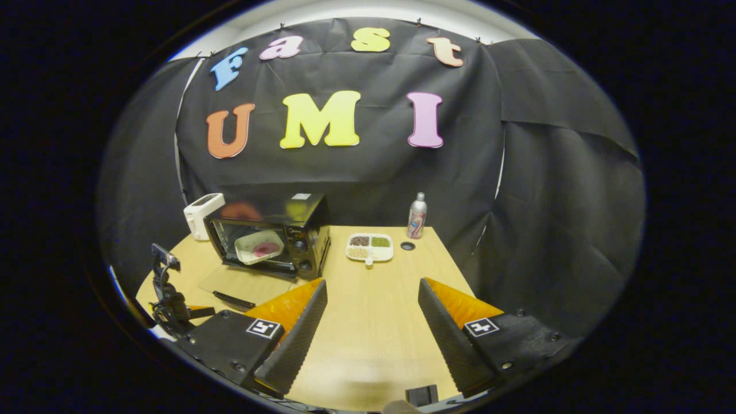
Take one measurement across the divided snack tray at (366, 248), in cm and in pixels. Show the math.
Actual size ~ 15.6 cm
Edges: (346, 248), (393, 250)
Size in pixels = sqrt((393 - 346)**2 + (250 - 248)**2) = 47 px
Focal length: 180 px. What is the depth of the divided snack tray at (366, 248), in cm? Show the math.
Distance from the camera = focal length * actual size / size in pixels = 180 * 15.6 / 47 = 59.7 cm
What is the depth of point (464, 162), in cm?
73.5
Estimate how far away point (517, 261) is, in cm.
60.0
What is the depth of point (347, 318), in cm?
34.5
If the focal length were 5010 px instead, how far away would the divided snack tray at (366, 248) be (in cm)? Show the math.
Distance from the camera = focal length * actual size / size in pixels = 5010 * 15.6 / 47 = 1662.9 cm
